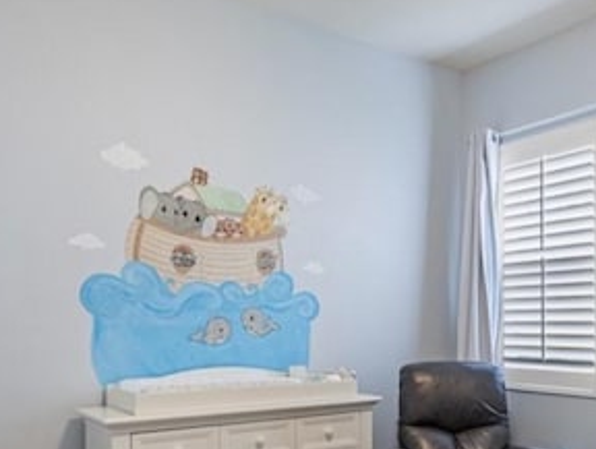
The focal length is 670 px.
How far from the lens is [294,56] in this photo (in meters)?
3.79

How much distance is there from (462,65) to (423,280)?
1379mm

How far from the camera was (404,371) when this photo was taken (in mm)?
3421

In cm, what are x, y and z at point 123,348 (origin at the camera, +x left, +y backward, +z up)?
(78, -319, -58)

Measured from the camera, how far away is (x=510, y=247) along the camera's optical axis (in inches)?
150

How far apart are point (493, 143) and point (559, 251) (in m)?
0.81

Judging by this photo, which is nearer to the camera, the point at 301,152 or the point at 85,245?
the point at 85,245

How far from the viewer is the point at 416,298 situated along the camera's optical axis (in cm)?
401

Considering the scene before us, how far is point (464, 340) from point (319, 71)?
174 centimetres

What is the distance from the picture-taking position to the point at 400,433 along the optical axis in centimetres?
327

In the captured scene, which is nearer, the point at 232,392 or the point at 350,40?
the point at 232,392

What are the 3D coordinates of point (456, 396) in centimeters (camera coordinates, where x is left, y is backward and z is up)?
(-81, -329, -88)

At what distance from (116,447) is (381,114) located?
92.8 inches

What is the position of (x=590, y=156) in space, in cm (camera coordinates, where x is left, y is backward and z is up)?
(-153, -337, 36)

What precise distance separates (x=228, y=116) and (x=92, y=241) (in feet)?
3.01

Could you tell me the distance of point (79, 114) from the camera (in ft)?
10.6

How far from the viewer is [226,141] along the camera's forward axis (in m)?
3.55

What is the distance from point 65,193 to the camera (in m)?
3.16

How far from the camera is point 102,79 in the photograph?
3.30 metres

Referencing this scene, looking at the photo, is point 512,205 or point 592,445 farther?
point 512,205

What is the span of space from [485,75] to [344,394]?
2195 mm
